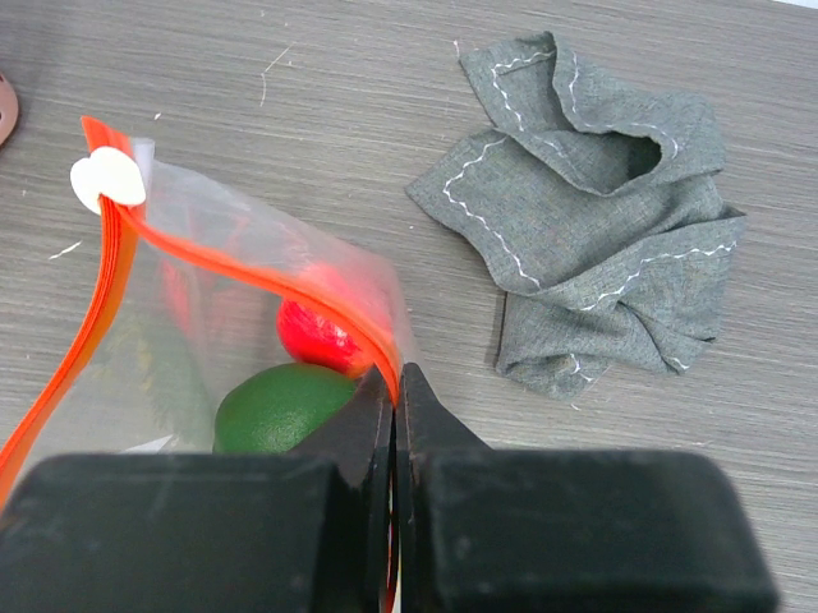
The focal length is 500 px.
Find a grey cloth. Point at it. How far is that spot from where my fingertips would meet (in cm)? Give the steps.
Where the fingertips would meet: at (394, 372), depth ≈ 14.9 cm
Grey cloth: at (601, 204), depth ≈ 36.6 cm
Ahead = object depth - fingertip depth = 36.6 - 14.9 = 21.7 cm
Right of the fingertips ≈ 14.8 cm
Down from the fingertips ≈ -9.6 cm
Straight-line distance = √(ahead² + right² + down²) = √(21.7² + 14.8² + (-9.6)²) = 28.0 cm
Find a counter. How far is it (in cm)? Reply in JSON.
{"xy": [320, 77], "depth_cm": 40.2}
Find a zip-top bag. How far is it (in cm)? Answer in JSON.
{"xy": [192, 345], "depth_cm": 35.9}
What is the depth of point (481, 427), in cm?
36.6
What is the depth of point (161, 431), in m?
0.347
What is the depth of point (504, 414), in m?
0.369
